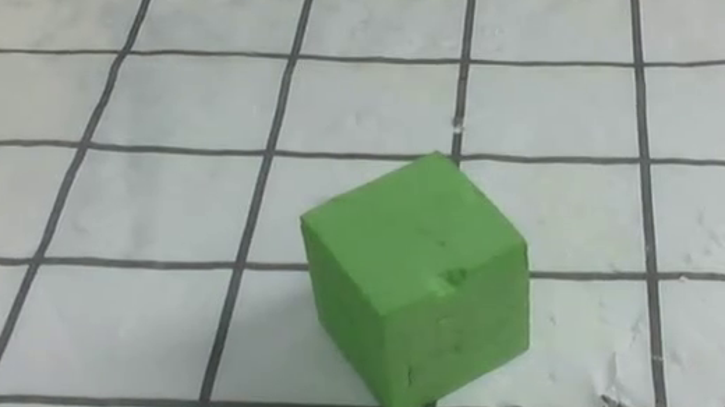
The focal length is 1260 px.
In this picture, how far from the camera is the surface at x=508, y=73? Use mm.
323 mm
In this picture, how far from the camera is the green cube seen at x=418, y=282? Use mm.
229 mm
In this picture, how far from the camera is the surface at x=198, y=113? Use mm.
320 mm
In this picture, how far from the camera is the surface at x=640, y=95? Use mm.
313 mm
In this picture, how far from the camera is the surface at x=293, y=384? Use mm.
256 mm
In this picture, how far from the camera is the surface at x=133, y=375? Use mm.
261 mm
